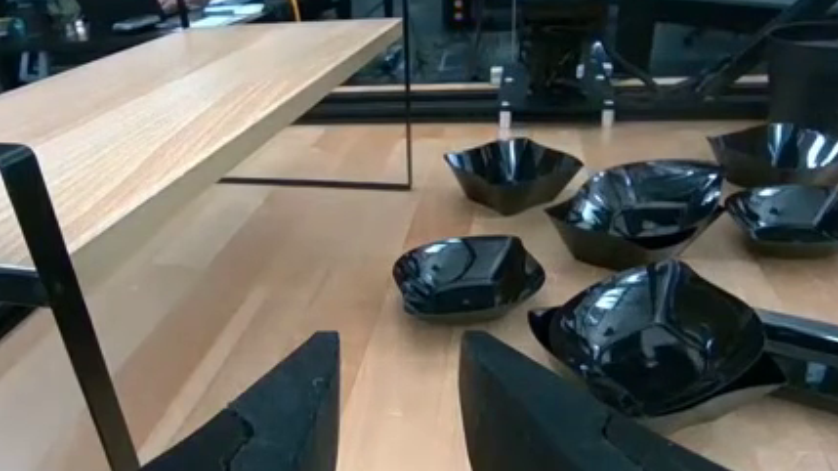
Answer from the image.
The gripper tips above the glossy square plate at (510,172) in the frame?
no
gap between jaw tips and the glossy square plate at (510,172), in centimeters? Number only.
42.1
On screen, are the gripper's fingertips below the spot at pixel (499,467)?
no
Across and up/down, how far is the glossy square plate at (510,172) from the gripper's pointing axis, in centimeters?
12.0 right / 5.9 down
